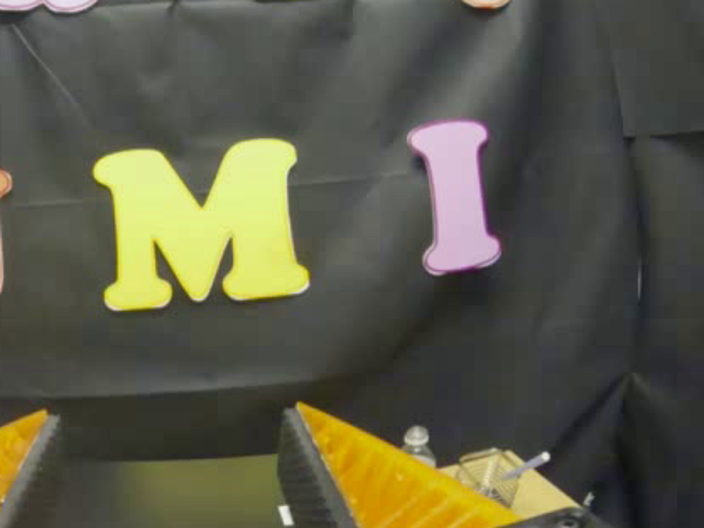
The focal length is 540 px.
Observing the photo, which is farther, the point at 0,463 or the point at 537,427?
the point at 537,427

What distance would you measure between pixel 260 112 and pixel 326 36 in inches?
8.22

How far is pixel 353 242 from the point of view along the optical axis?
3.082 feet

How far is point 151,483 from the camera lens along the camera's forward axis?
55.6cm

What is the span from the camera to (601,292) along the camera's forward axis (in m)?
1.056

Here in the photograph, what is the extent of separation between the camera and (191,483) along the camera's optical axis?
1.860 feet

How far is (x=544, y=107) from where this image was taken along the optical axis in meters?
1.018

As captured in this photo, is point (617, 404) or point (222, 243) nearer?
point (222, 243)

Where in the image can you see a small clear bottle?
(416,441)

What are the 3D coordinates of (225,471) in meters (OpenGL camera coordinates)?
(-0.133, -0.290, -0.600)

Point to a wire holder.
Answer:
(490, 473)

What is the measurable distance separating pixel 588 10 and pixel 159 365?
1213 mm

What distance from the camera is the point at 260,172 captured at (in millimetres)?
888

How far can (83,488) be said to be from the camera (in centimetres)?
52.1

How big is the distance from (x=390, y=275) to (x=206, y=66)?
0.519 metres

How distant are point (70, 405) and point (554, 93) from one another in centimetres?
113.3

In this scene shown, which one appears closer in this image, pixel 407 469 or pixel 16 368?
pixel 407 469

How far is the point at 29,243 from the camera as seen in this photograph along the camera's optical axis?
2.529 ft

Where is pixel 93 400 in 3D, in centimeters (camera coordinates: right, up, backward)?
(-41.5, -27.8, -81.7)
